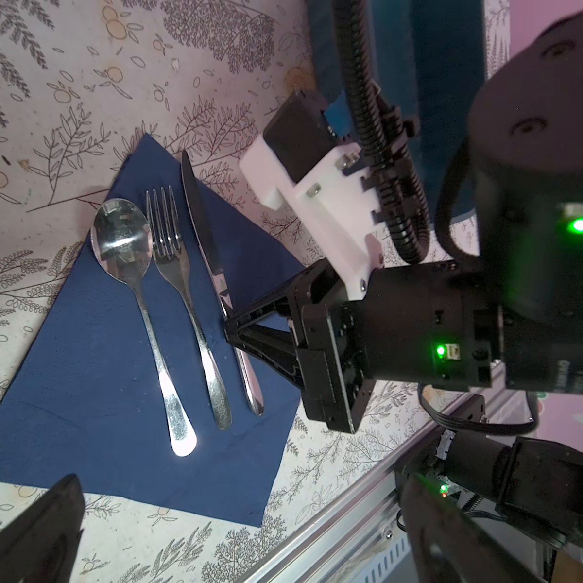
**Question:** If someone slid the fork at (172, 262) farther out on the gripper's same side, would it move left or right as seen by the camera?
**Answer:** left

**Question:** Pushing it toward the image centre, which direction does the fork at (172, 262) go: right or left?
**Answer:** right

